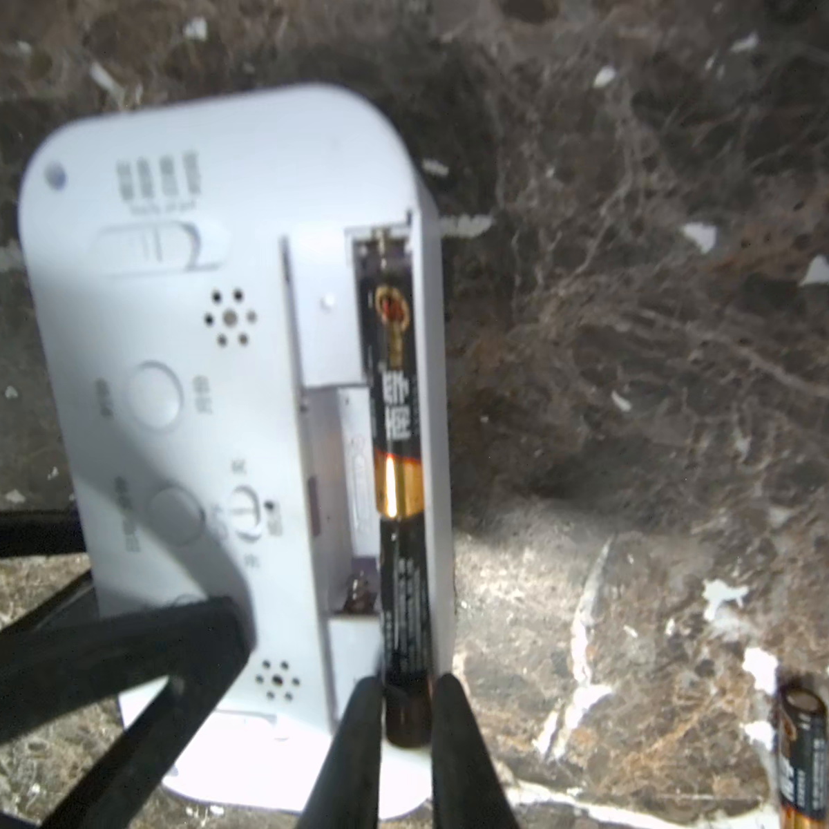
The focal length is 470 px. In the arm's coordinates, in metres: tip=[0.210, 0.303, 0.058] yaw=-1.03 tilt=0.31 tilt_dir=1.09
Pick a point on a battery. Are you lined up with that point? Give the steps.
Battery: pixel (384, 266)
Where the gripper would land: (406, 691)
Offset right in the picture ≈ -0.005 m
Offset up in the picture ≈ 0.078 m
Picture right, in the arm's axes = (cos(yaw), sin(yaw)) = (cos(-1.03), sin(-1.03)) = (0.515, -0.857)
Picture up, in the arm's axes = (-sin(yaw), cos(yaw)) = (0.857, 0.515)
Move = offset right × picture right + offset up × picture up = -0.005 × (0.515, -0.857) + 0.078 × (0.857, 0.515) = (0.064, 0.044) m
Target = tip + move = (0.210, 0.303) + (0.064, 0.044) = (0.274, 0.347) m
Distance to move = √(0.064² + 0.044²) = 0.078 m
Lined up (within 0.02 m)? 0.078 ≥ 0.02, so no
